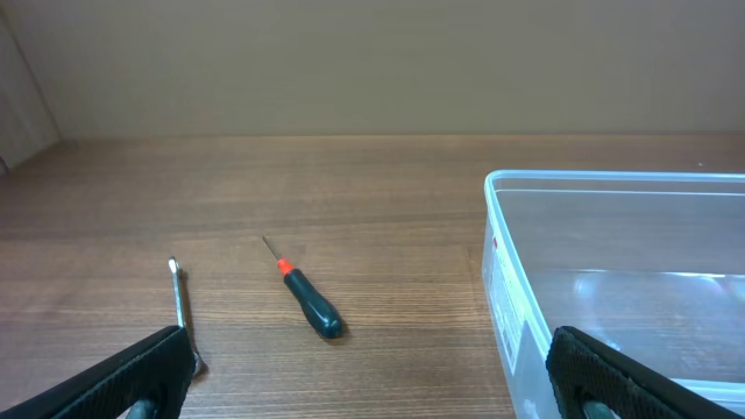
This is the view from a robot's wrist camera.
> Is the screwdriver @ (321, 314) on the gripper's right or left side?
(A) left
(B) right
A
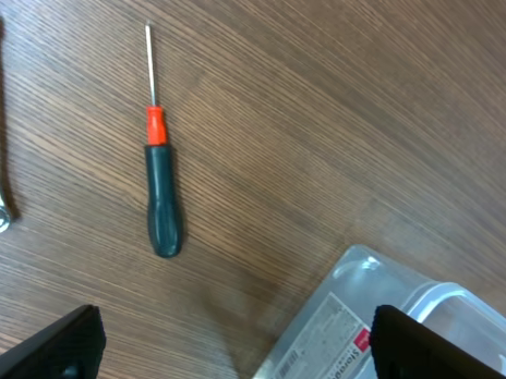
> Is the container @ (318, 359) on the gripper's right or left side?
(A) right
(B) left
A
